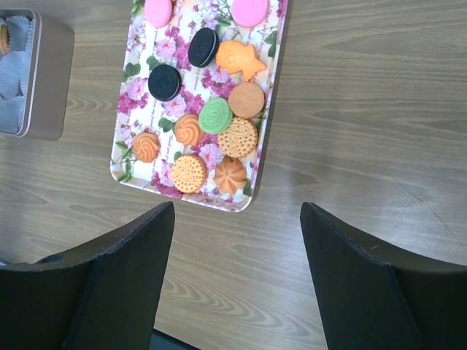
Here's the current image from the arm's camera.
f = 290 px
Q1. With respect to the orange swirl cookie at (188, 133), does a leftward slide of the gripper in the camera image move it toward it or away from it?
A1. Toward it.

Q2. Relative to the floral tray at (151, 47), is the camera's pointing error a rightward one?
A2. Yes.

